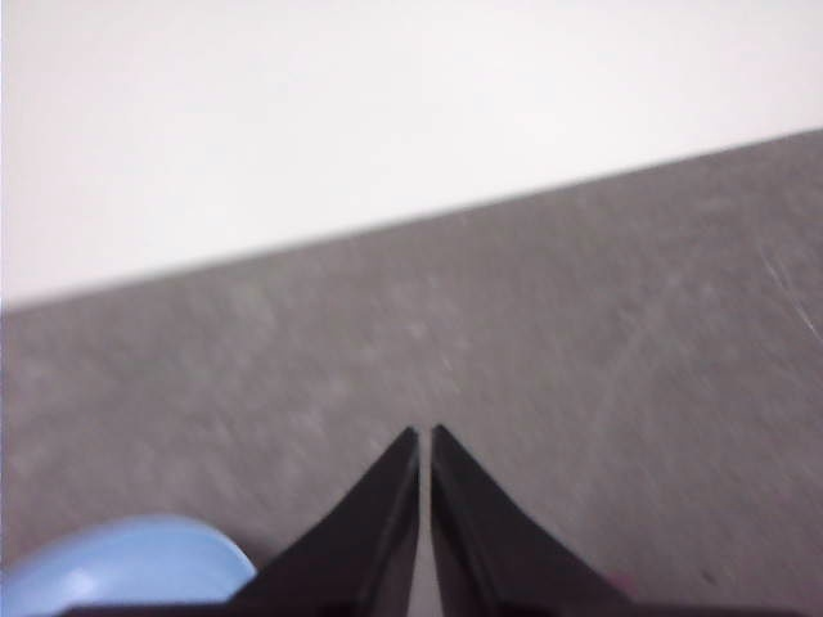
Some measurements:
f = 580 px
> How much should the claw move across and up or down to aim at the blue plate near (122, 566)?
Left 165 millimetres; down 177 millimetres.
> Determine the axial distance between the fingertips and the blue plate near (122, 566).
Roughly 143 millimetres.
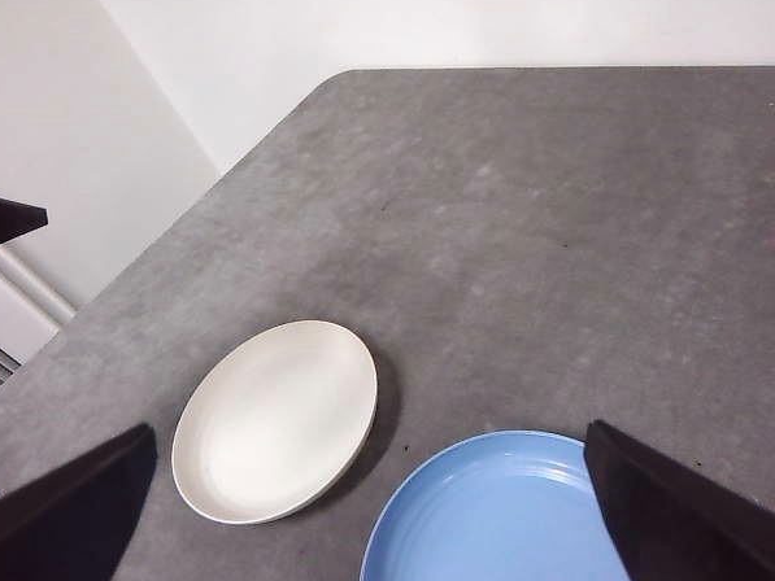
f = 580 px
> Determine the axial distance between the fingertips and the white plate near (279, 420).
Roughly 353 millimetres.
